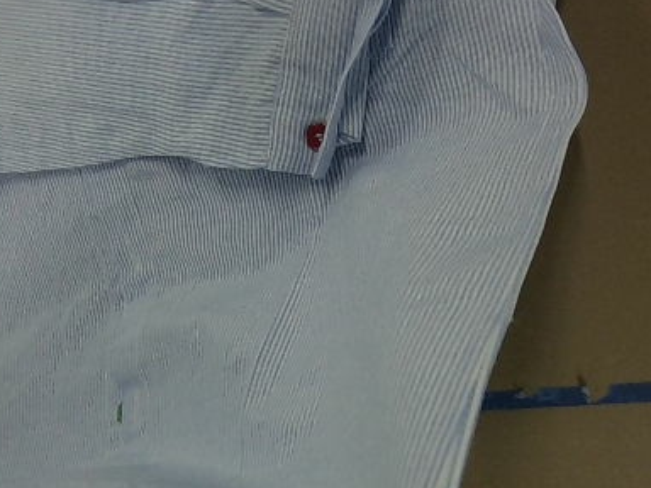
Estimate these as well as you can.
<question>Tell me: the spot at 250,202 or the spot at 487,271, which is nearer the camera?</question>
<answer>the spot at 487,271</answer>
<question>Would you say the spot at 633,222 sits under 0.53 m away from the camera? (yes/no)</question>
<answer>yes</answer>
<question>Tell me the distance between the spot at 250,202 and the spot at 529,348. No need to be exact.</question>
<answer>0.15 m</answer>
